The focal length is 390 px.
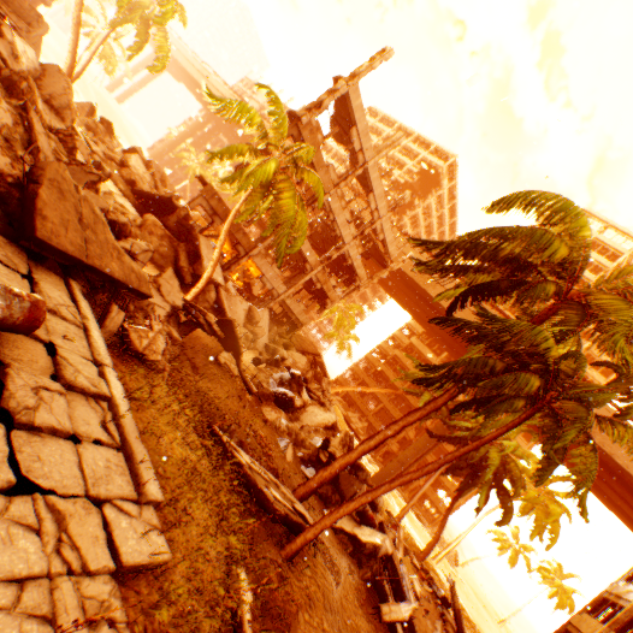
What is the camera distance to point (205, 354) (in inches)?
605

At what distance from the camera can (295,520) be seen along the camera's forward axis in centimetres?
932

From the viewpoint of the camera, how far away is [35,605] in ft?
10.1

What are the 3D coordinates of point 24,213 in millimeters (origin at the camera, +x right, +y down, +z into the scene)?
(-5115, -1789, 7014)

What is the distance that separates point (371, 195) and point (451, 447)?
40.3m

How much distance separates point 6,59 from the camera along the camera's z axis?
11.0 metres

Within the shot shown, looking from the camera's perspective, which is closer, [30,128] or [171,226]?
[30,128]

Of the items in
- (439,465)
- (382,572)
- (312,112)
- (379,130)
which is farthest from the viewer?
(379,130)

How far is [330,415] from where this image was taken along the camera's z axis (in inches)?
791

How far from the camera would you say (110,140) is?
24.8 meters

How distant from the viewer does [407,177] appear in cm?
6876

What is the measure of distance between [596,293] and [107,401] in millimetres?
10416

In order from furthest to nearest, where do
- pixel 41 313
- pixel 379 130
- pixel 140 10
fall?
pixel 379 130 → pixel 140 10 → pixel 41 313

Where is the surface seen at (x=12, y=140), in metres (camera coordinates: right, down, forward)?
(-6.66, -3.85, 8.86)

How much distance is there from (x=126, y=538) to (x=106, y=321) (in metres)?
4.68

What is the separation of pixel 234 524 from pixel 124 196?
64.7 ft

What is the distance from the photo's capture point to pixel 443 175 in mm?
68281

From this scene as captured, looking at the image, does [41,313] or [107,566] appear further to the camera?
[41,313]

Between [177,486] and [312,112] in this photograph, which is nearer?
[177,486]

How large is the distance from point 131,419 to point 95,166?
16244 mm

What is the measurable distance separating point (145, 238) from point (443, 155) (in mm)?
66050

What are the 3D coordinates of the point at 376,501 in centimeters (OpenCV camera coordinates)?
(278, 860, 1742)

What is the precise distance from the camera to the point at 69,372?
18.1 feet
